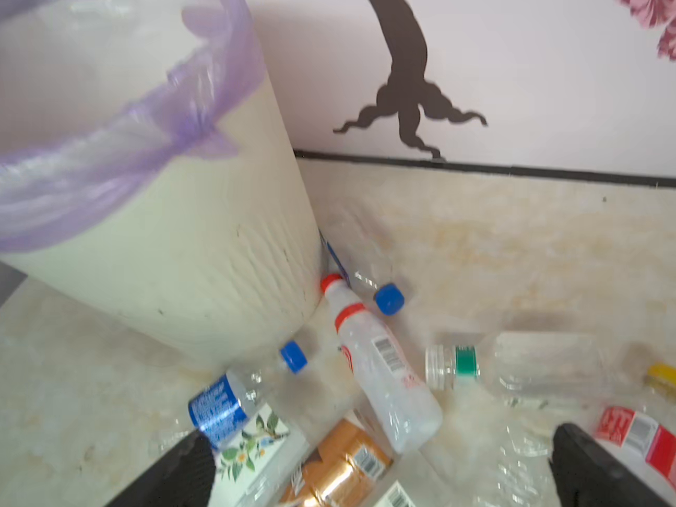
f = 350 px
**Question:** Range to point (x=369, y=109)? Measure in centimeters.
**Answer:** About 55.3 cm.

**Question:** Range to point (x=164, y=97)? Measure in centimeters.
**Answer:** About 20.0 cm.

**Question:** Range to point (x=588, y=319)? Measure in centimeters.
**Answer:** About 35.7 cm.

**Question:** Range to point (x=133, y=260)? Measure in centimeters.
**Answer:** About 25.7 cm.

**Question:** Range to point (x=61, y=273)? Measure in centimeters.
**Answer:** About 25.8 cm.

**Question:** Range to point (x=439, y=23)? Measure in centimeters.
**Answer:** About 42.5 cm.

